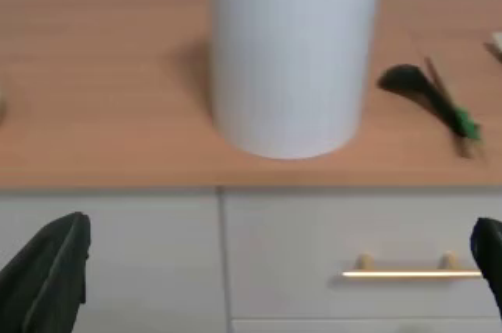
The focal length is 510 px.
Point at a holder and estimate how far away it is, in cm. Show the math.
Position in the image: (293, 58)
Edges: (211, 62), (367, 62)
Span in the image = 367 - 211 = 156 px
Physical span ≈ 11.7 cm
Distance = focal length × physical span / span in the image = 510 × 11.7 / 156 = 38.2 cm
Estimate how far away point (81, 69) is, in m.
0.52
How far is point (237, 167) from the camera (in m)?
0.40
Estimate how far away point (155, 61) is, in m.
0.54
